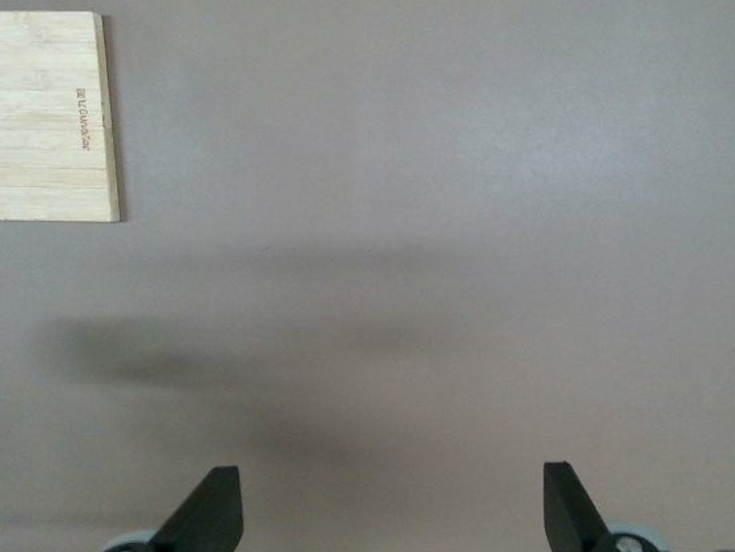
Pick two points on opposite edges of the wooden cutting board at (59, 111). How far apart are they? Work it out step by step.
Physical size: about 23.3 cm
Opposite edges: (59, 12), (59, 220)
Size in pixels = 220 - 12 = 208 px
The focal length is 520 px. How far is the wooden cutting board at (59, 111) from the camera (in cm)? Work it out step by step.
Distance from the camera = focal length * physical size / size in pixels = 520 * 23.3 / 208 = 58.2 cm
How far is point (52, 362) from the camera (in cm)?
66.9
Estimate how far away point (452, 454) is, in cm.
65.2
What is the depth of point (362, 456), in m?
0.66
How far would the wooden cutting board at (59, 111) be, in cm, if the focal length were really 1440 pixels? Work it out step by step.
Distance from the camera = focal length * physical size / size in pixels = 1440 * 23.3 / 208 = 161.3 cm
